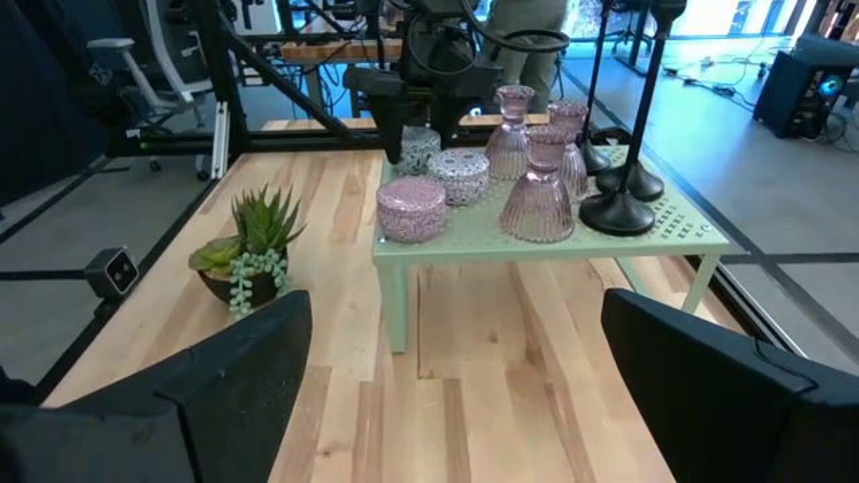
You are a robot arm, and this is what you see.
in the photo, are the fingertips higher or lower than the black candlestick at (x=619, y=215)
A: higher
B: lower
B: lower
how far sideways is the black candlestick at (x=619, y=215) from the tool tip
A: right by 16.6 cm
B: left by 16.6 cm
A: right by 16.6 cm
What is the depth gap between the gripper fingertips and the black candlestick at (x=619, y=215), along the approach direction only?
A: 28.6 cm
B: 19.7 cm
A: 28.6 cm
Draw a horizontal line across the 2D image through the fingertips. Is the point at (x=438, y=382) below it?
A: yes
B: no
A: yes
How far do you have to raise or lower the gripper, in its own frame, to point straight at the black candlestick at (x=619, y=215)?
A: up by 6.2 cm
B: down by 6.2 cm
B: down by 6.2 cm
